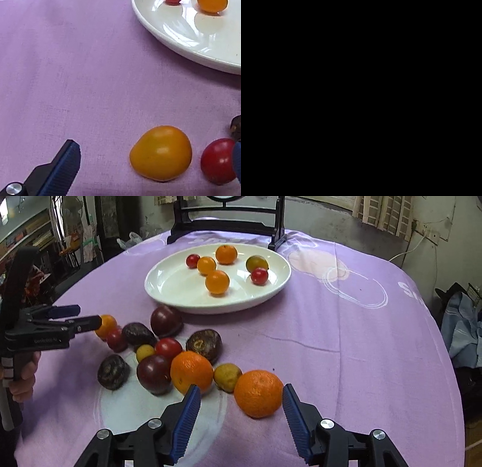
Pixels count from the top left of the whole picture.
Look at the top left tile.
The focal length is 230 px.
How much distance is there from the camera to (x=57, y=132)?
18.3cm

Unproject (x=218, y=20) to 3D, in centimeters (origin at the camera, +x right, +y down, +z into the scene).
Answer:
(12.1, -9.7, 25.1)

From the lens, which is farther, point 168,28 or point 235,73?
point 168,28

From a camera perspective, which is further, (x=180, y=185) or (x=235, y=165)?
(x=180, y=185)

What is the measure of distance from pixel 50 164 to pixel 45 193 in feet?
0.061

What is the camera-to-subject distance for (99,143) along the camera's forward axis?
6.88 inches

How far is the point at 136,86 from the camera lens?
0.205m

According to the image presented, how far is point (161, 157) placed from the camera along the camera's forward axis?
0.136 metres

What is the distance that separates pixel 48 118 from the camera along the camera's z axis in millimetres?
191

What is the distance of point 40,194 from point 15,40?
0.236 metres

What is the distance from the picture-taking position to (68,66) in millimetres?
226

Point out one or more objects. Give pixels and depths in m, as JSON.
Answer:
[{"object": "yellow-orange tomato", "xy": [161, 152], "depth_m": 0.136}]

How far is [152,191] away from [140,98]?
81 mm

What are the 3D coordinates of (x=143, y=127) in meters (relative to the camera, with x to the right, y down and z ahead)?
(0.018, 0.024, 0.179)

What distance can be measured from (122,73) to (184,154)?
0.105m

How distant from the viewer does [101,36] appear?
250 millimetres

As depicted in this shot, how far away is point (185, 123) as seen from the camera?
7.01 inches

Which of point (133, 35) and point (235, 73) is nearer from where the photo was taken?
point (235, 73)
